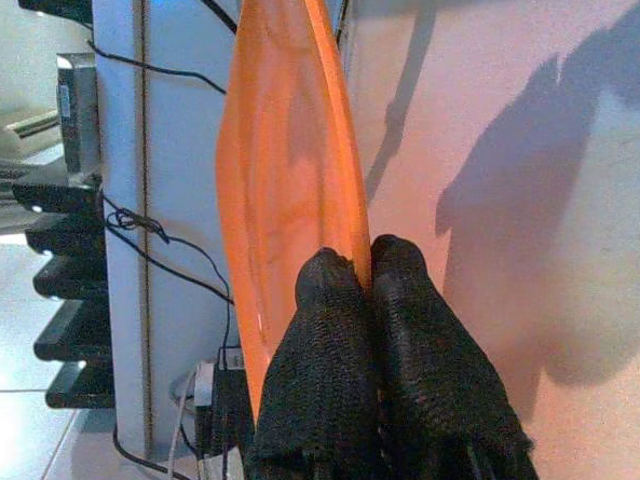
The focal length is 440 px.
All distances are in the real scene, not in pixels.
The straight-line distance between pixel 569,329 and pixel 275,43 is 0.152 m.
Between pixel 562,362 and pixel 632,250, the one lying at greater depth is pixel 562,362.
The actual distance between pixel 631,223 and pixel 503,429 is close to 0.080 m.
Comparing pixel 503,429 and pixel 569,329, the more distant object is pixel 569,329.
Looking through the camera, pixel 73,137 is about 0.405 m away.
